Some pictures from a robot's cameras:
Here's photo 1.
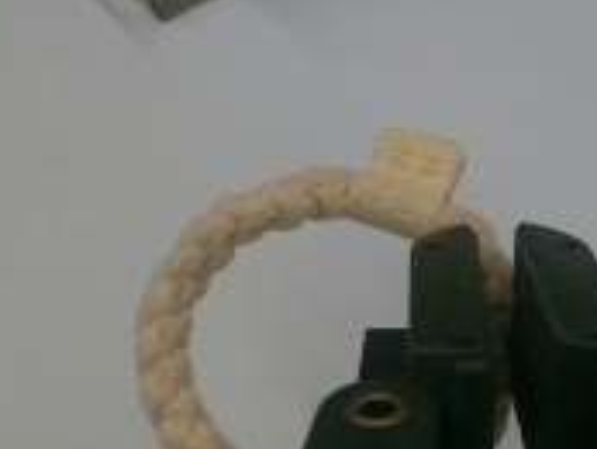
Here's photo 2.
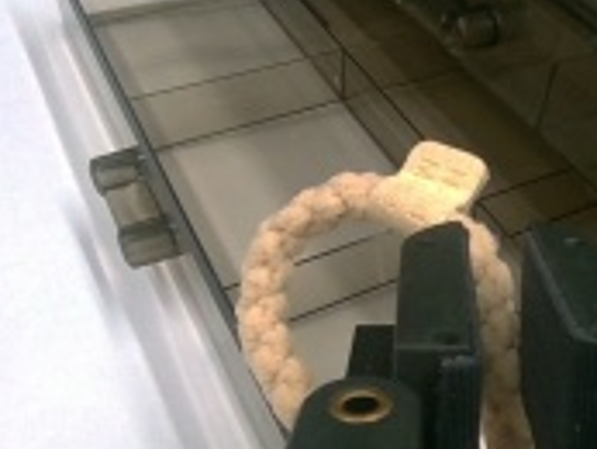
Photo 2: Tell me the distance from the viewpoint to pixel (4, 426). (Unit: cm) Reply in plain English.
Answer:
Pixel (4, 426) sits 15.6 cm from the camera.
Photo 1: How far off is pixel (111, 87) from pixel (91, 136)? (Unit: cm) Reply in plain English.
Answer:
The estimated distance from pixel (111, 87) to pixel (91, 136) is 2.7 cm.
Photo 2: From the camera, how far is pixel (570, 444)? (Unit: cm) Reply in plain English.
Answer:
The distance from the camera to pixel (570, 444) is 7.2 cm.
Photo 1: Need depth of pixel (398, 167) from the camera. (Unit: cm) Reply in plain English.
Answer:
The camera's distance to pixel (398, 167) comes out to 9.4 cm.
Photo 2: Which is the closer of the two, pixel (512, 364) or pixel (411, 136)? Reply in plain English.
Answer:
When pixel (512, 364) and pixel (411, 136) are compared by distance to the camera, the closer is pixel (512, 364).
